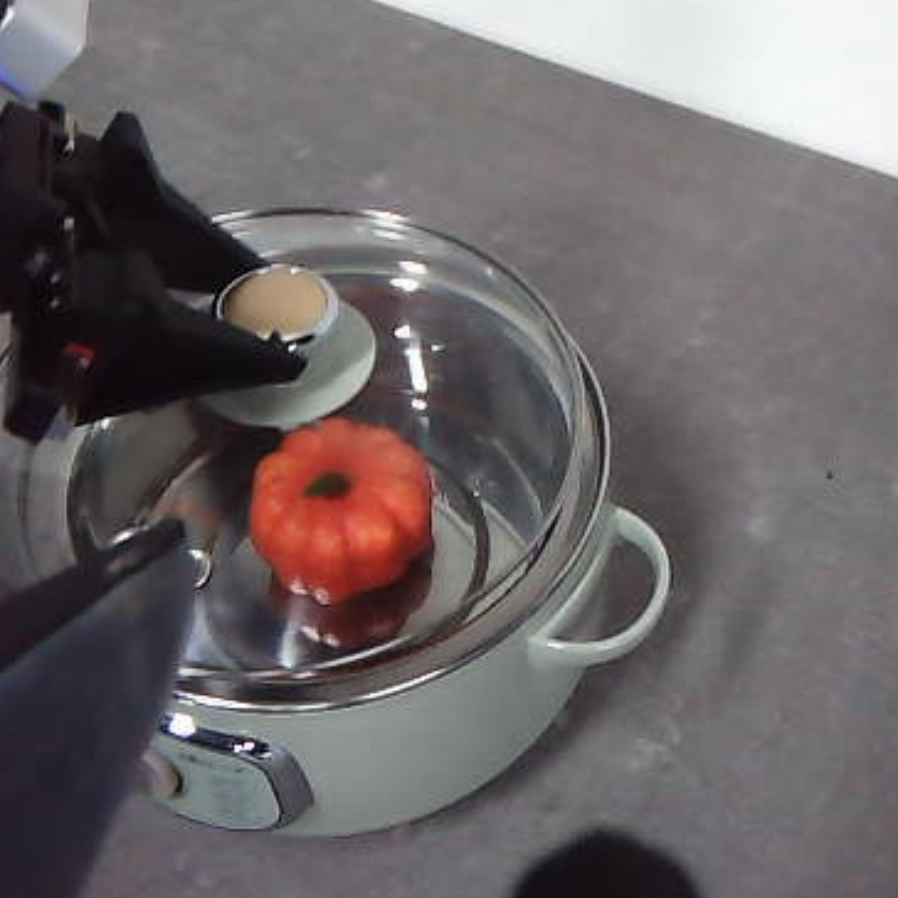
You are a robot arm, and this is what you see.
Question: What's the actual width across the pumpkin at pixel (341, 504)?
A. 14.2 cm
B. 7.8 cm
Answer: B

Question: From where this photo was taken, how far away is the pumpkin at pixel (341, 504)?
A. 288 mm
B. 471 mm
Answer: B

